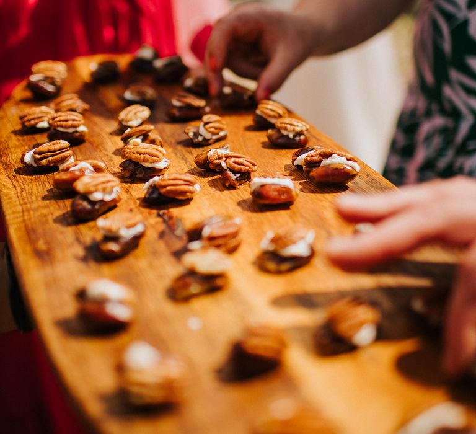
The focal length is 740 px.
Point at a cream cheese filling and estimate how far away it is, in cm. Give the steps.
Pixel: (271, 181)
Opposite edges: (250, 183), (292, 182)
Span in pixels = √((292 − 250)² + (183 − 182)²) = 42 px
Physical span ≈ 3.1 cm
Distance from the camera = focal length × physical span ÷ span in pixels = 740 × 3.1 ÷ 42 = 54.6 cm
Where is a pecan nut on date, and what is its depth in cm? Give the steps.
Pixel: (150, 376)
Opposite edges: (123, 355), (181, 399)
Span in pixels = √((181 − 123)² + (399 − 355)²) = 73 px
Physical span ≈ 3.9 cm
Distance from the camera = focal length × physical span ÷ span in pixels = 740 × 3.9 ÷ 73 = 39.5 cm
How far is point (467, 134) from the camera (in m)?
0.687
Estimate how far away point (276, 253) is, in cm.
48.6
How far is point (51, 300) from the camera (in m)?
0.458
